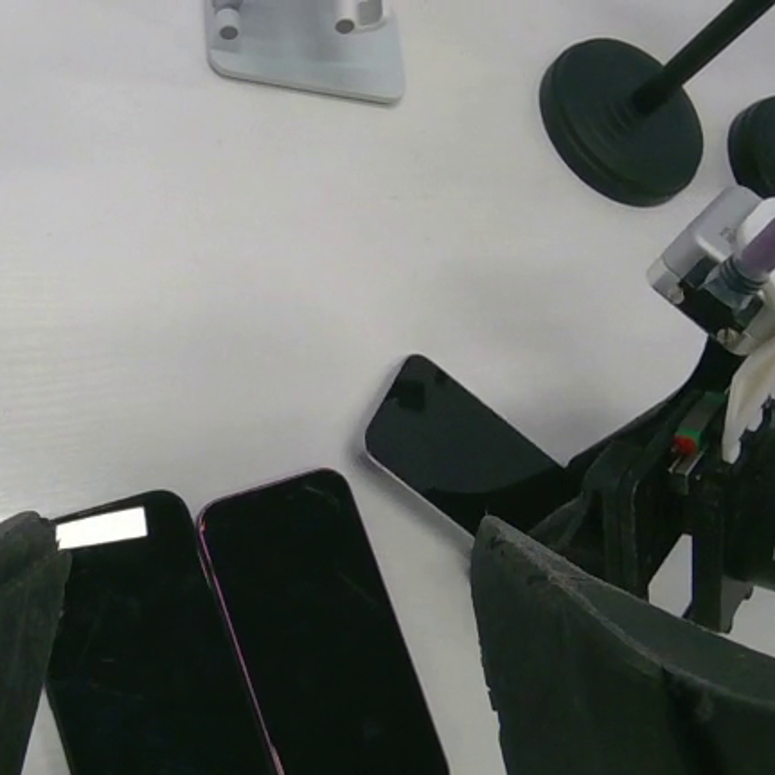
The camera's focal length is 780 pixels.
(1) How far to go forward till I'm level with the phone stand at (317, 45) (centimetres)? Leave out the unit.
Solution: 34.5
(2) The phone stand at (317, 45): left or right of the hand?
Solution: right
